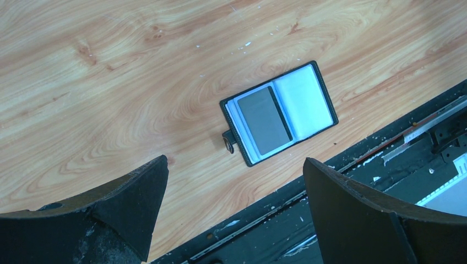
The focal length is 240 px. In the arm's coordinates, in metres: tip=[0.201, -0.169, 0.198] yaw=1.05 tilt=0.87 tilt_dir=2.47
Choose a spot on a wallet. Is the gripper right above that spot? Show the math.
Wallet: at (279, 112)
Going straight down, the gripper lands at: (212, 142)
Gap right in the picture ≈ 0.094 m
Gap up in the picture ≈ 0.043 m
Picture right, in the arm's axes = (cos(yaw), sin(yaw)) = (cos(1.05), sin(1.05)) = (0.498, 0.867)
Picture up, in the arm's axes = (-sin(yaw), cos(yaw)) = (-0.867, 0.498)
Move = gap right × picture right + gap up × picture up = 0.094 × (0.498, 0.867) + 0.043 × (-0.867, 0.498) = (0.010, 0.103) m
Target = tip + move = (0.201, -0.169) + (0.010, 0.103) = (0.211, -0.066) m
Distance to move = √(0.010² + 0.103²) = 0.103 m
Lined up (within 0.02 m)? 0.103 ≥ 0.02, so no
